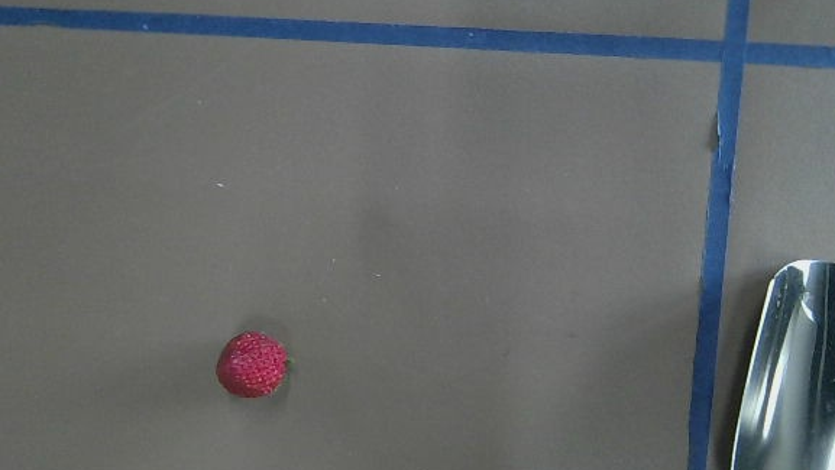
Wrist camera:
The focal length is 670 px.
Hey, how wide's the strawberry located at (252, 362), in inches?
1.2
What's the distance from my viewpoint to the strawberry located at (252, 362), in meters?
0.304
